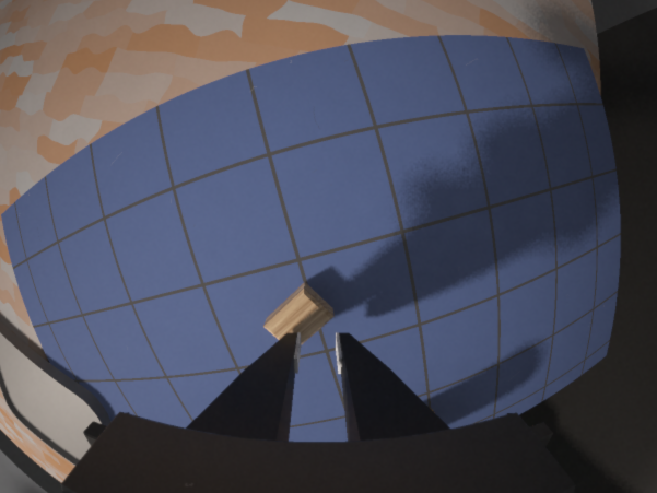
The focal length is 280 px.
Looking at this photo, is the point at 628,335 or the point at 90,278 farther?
the point at 628,335

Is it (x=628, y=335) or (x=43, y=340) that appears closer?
(x=43, y=340)

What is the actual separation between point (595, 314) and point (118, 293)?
342 mm

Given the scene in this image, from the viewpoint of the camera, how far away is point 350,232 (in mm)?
132

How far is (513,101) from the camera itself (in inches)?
4.83

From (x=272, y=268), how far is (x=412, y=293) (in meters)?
0.071

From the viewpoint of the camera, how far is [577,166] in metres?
0.131

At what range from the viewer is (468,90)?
0.121m

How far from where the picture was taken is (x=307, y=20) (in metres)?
0.113

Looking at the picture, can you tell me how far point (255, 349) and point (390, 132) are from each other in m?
0.130

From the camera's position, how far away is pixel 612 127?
1.091 feet

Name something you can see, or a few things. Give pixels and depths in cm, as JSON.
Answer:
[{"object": "tray", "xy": [47, 390], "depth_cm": 14.3}, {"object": "block", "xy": [300, 314], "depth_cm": 12.5}]

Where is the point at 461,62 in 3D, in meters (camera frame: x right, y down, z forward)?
(0.073, -0.098, 0.118)

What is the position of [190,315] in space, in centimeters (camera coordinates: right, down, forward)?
(-7.4, 3.7, 13.7)

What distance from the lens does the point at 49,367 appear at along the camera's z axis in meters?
0.137

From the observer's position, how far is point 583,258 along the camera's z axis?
0.468 feet

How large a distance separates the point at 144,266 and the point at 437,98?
0.580ft

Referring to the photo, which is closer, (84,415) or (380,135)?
(380,135)
